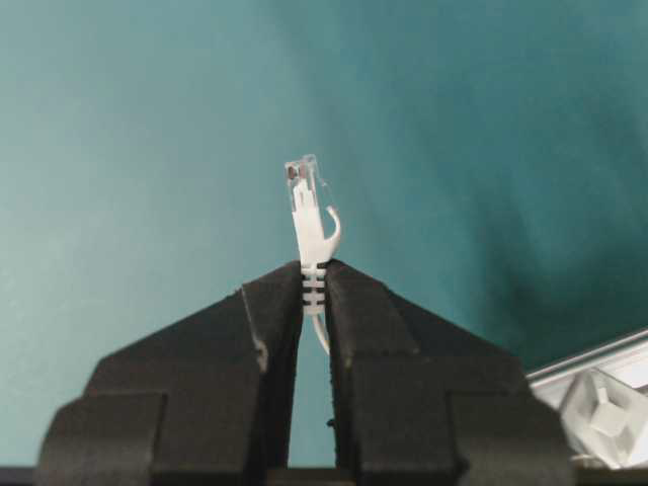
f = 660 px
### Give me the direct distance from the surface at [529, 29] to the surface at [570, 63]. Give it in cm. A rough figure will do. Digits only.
2

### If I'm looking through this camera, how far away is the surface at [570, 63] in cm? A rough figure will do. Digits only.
22

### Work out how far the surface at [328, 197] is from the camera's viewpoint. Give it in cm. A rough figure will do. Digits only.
23

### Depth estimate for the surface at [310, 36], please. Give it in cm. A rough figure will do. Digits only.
24

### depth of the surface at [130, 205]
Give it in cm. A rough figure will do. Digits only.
24

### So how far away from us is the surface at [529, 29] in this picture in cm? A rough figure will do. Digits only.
22

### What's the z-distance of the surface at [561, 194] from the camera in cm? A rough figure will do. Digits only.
21

